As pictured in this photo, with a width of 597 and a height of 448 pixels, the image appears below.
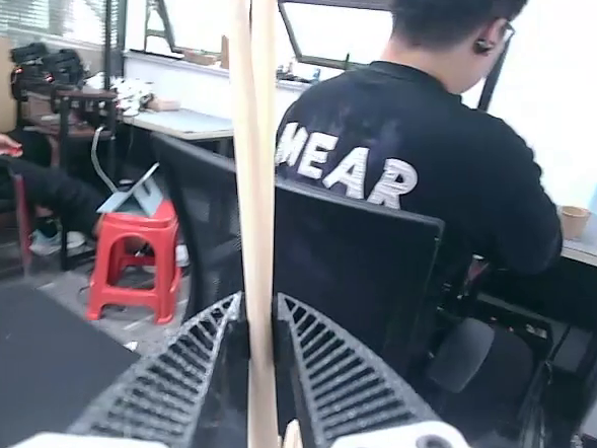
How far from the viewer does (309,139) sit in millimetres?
722

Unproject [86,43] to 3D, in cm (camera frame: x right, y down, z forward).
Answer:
(-122.7, -104.8, 265.1)

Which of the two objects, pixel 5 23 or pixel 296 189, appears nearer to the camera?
pixel 296 189

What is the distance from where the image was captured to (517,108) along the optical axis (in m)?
1.820

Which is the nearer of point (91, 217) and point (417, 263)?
point (417, 263)

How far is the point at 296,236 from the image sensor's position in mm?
592

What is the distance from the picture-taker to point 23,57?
2013mm

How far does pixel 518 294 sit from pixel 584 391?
15.02 inches

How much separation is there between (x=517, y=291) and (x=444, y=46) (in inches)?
41.97

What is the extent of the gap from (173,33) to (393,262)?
2302mm

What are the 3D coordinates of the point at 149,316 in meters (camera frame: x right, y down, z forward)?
(-0.609, 0.379, 1.870)

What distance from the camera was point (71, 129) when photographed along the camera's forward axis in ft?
6.804

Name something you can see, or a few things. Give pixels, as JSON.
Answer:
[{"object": "wooden chopstick", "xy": [258, 181]}]

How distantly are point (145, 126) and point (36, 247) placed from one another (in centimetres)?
78.7

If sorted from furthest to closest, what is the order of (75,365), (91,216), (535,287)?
(91,216)
(535,287)
(75,365)

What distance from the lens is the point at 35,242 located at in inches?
85.27

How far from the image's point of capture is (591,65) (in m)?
1.687

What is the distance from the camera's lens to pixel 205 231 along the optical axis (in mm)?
737
